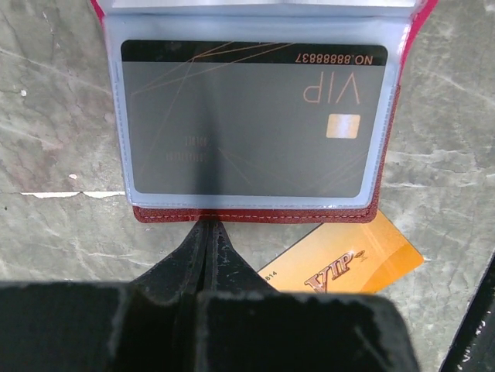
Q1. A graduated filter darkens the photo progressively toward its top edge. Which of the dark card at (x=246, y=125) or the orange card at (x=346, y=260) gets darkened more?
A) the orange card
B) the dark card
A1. B) the dark card

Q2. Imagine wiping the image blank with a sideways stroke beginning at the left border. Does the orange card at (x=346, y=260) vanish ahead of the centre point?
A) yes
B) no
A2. B) no

